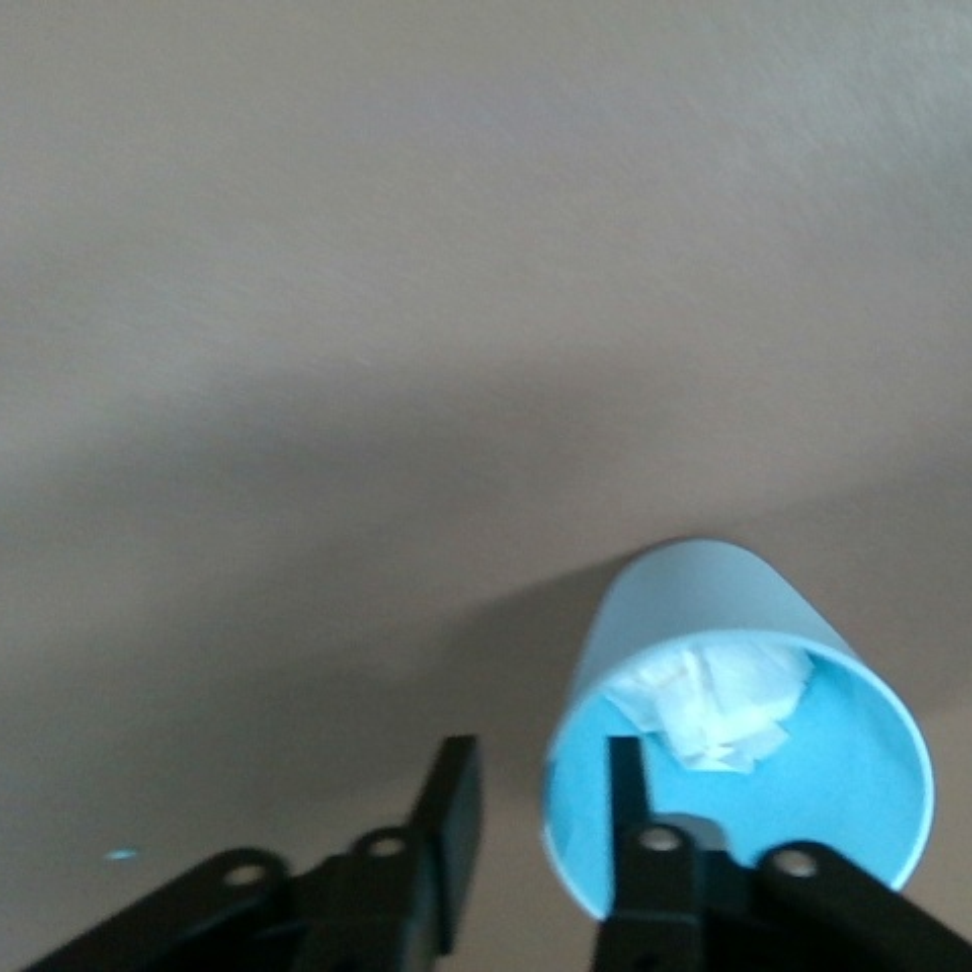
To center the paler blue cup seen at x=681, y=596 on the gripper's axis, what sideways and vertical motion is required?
Right: 3.1 centimetres, up: 3.4 centimetres.
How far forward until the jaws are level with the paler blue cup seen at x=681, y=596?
1.7 centimetres.
